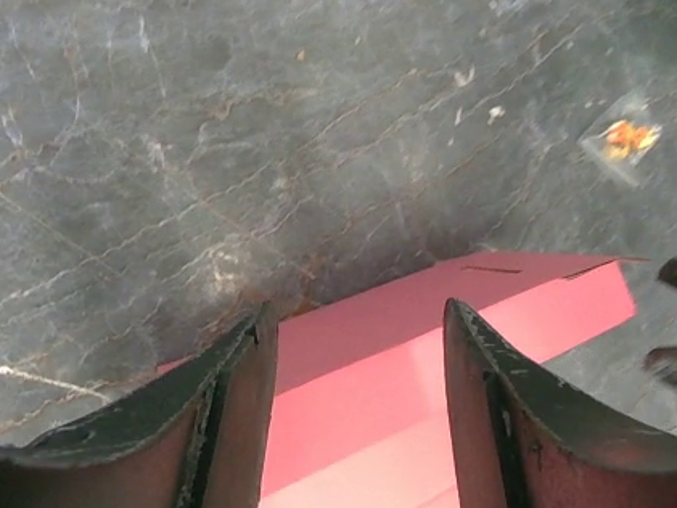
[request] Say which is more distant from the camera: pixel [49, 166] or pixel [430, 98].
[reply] pixel [430, 98]
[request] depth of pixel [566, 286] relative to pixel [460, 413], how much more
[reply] about 9.0 cm
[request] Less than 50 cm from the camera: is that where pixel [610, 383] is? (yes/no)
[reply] yes
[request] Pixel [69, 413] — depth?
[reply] about 22.2 cm
